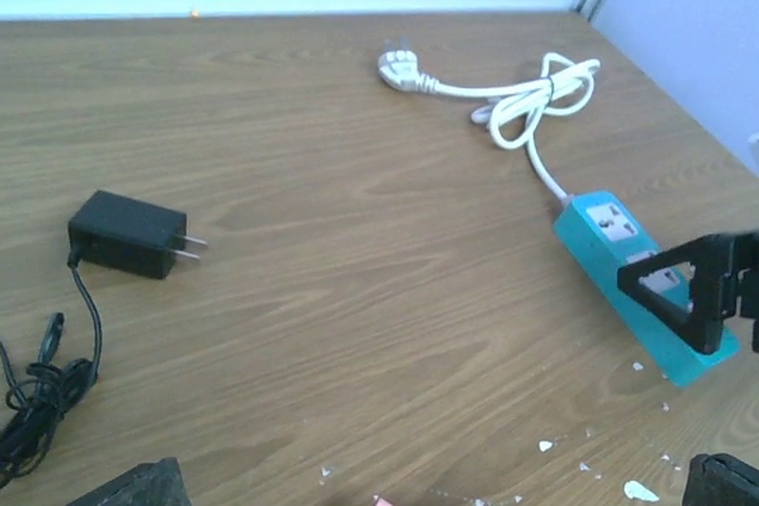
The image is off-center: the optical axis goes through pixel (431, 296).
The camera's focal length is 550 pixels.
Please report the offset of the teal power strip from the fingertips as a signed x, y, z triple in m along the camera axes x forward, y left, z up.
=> [0.314, -0.124, 0.081]
